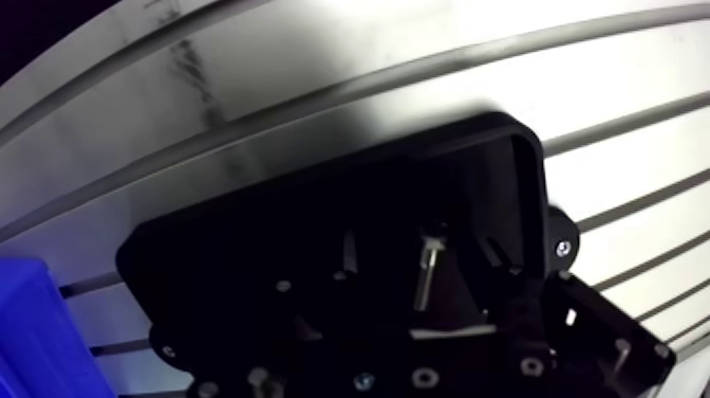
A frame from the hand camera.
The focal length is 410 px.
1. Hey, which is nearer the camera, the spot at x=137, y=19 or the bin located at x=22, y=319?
The spot at x=137, y=19
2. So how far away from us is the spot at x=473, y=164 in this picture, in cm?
About 16.7 cm
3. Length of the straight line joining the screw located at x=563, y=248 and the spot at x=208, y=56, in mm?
About 187 mm
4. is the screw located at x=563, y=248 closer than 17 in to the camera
Yes
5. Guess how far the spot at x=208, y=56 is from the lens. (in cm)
About 15.2 cm
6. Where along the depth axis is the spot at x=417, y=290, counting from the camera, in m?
About 0.186 m
